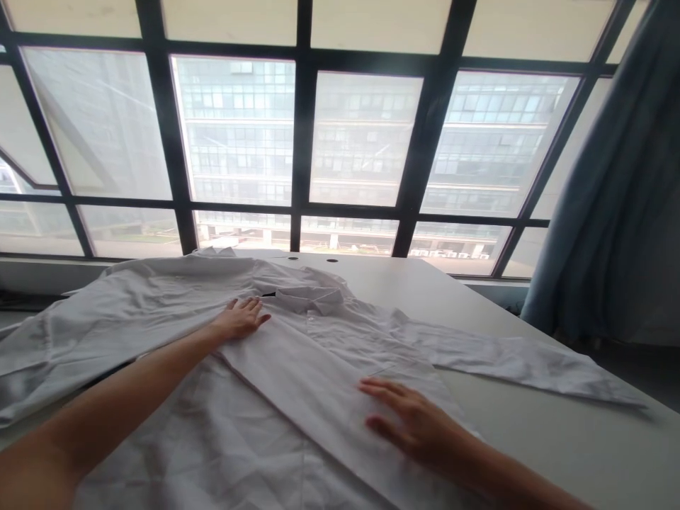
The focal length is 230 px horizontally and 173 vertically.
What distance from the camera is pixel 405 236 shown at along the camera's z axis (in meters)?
1.78

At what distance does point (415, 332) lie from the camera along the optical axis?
0.55m

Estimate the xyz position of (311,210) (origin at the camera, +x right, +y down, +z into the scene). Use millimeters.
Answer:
(-200, -404, 1529)

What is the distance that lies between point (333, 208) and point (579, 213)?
1.56 metres

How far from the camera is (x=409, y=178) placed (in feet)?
5.15

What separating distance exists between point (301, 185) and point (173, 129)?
34.98 inches

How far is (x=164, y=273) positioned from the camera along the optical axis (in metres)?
0.67

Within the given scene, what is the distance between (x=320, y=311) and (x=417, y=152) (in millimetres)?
1527

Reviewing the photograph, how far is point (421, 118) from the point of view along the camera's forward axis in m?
1.50

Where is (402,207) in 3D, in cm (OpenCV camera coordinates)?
(43.7, -44.6, 166.6)

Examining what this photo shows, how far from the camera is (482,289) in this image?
1992 mm

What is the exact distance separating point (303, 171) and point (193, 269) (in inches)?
44.54

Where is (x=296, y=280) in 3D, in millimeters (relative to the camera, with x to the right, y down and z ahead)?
(-137, 108, 696)

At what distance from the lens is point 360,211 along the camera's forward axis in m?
1.64

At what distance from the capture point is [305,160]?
145.3 cm

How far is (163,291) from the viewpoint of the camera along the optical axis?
587 millimetres

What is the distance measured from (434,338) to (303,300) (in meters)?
0.33

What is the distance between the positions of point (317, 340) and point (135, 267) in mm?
657
